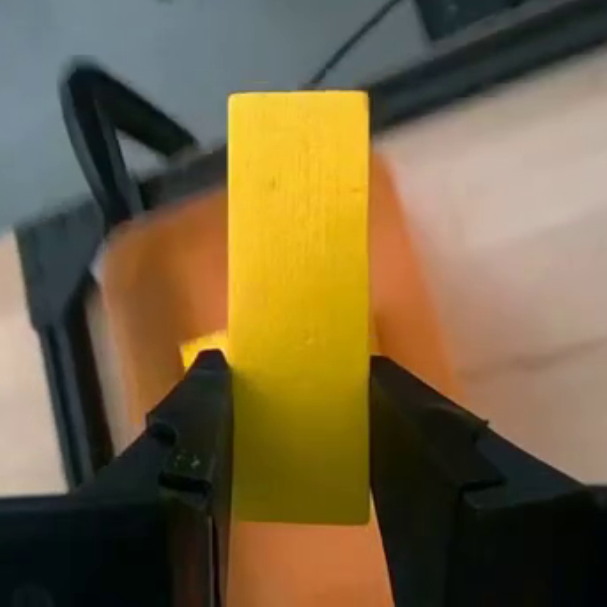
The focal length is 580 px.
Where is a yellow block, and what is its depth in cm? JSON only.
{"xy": [298, 131], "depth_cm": 9.3}
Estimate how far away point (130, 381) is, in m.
0.257
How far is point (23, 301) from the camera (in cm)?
34.4
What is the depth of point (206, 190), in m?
0.284
